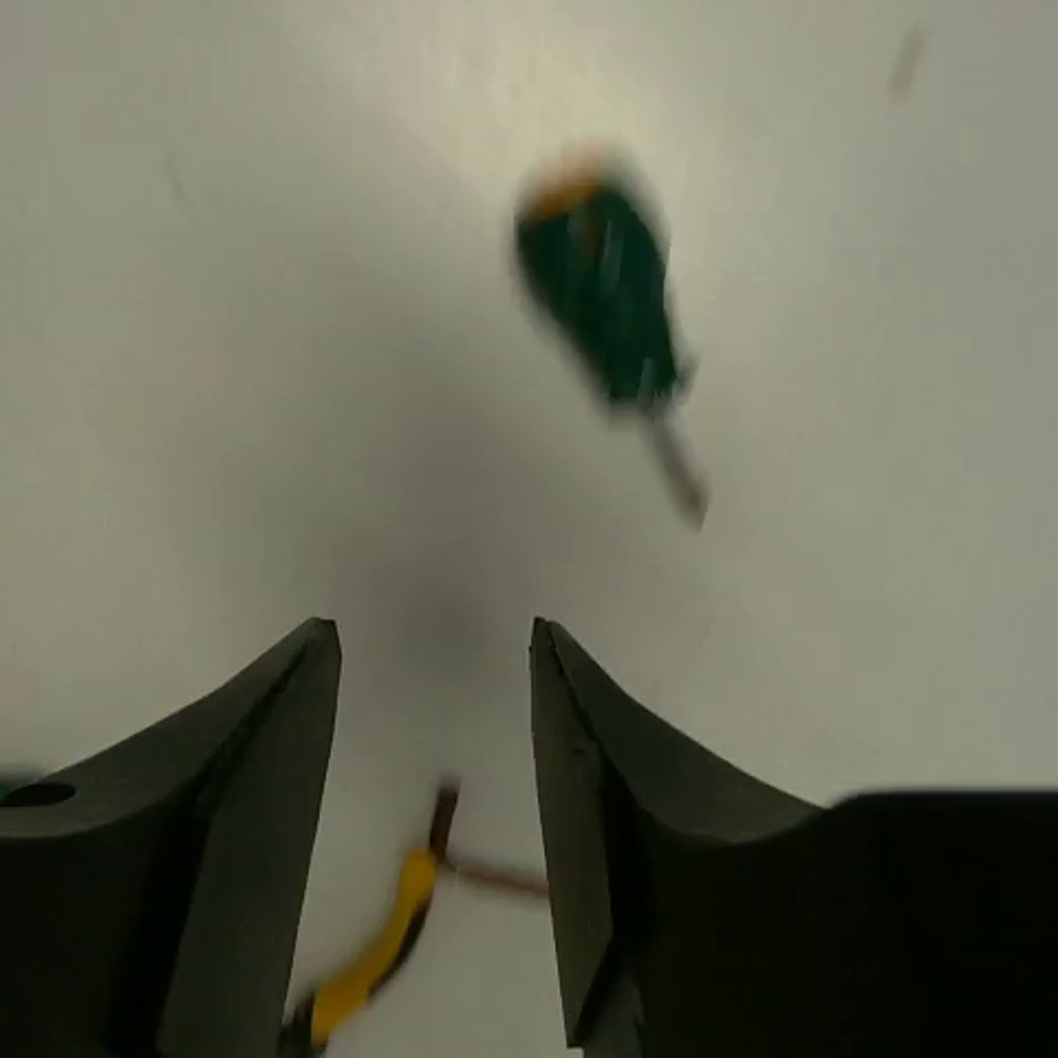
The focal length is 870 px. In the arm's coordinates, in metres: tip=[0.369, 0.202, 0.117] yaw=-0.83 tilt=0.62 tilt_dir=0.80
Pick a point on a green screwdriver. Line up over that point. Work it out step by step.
Green screwdriver: at (589, 252)
Spot straight below the gripper: (462, 502)
Gap right in the picture ≈ 0.031 m
Gap up in the picture ≈ 0.068 m
Picture right, in the arm's axes = (cos(yaw), sin(yaw)) = (cos(-0.83), sin(-0.83)) = (0.675, -0.738)
Picture up, in the arm's axes = (-sin(yaw), cos(yaw)) = (0.738, 0.675)
Move = gap right × picture right + gap up × picture up = 0.031 × (0.675, -0.738) + 0.068 × (0.738, 0.675) = (0.071, 0.023) m
Goal = tip + move = (0.369, 0.202) + (0.071, 0.023) = (0.440, 0.225) m
Distance to move = √(0.071² + 0.023²) = 0.075 m
Lined up already (within 0.02 m)? 0.075 ≥ 0.02, so no
